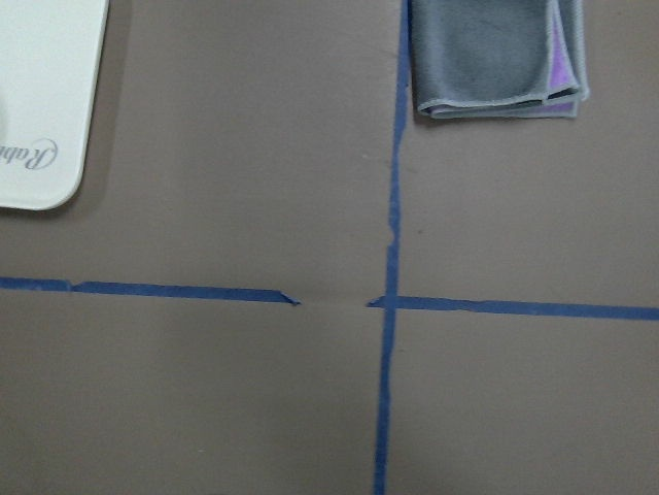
**Estimate the camera's range to the surface at (384,72).**
15.7 inches.

**Is the surface at (447,345) more than 40 inches from where the picture was taken? Write 1 for yes and 0 for no.**
0

**Need depth of the surface at (623,172) from the camera.**
15.0 inches.

**Depth of the surface at (464,290) from the viewer?**
15.0 inches.

**From the camera's point of view, is the surface at (125,386) more than 32 inches away? Write 1 for yes and 0 for no.**
0

**Depth reading at the surface at (125,62)?**
16.3 inches.

**what depth is the surface at (221,433) at**
15.1 inches.

**What's the length of the vector from the surface at (125,386) to the surface at (384,72)?**
13.3 inches.

